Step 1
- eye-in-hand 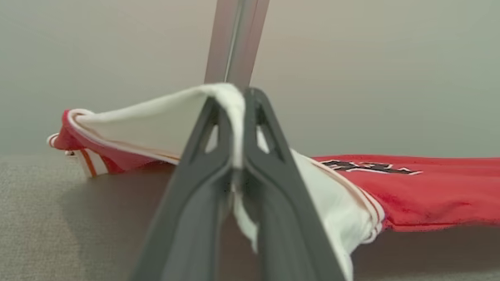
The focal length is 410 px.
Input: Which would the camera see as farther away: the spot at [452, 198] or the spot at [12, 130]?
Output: The spot at [12, 130].
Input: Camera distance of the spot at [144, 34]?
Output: About 0.554 meters.
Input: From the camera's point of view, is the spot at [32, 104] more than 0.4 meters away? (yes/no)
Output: Yes.
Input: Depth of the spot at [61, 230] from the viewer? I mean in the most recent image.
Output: About 0.257 meters.
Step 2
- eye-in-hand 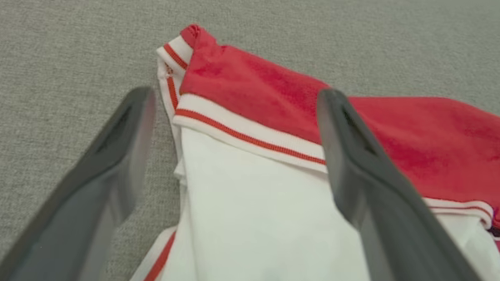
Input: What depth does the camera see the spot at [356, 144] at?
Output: About 0.089 meters.
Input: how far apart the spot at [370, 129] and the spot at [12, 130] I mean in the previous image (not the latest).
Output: About 0.592 meters.
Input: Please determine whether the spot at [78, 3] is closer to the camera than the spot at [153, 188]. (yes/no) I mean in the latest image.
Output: No.
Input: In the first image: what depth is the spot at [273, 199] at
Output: About 0.075 meters.
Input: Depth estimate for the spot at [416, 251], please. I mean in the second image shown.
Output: About 0.071 meters.
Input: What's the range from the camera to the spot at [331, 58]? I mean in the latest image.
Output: About 0.286 meters.
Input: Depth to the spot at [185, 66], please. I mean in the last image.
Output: About 0.212 meters.
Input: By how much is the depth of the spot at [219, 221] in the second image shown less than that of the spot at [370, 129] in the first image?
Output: 0.574 meters.
